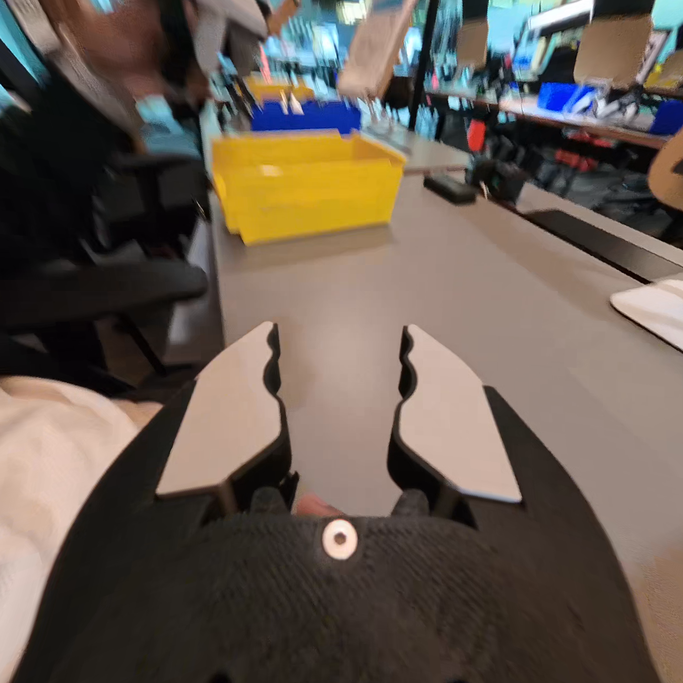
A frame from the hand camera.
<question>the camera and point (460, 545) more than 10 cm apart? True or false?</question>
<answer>false</answer>
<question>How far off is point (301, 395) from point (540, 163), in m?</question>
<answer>About 0.681 m, straight-line.</answer>
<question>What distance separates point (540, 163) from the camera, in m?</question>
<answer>Roughly 0.582 m.</answer>
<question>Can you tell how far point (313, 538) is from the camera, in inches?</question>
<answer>The camera is 2.0 in from point (313, 538).</answer>
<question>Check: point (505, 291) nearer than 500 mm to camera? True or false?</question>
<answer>true</answer>
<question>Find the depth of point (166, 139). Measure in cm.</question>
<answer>Maybe 119.4 cm.</answer>
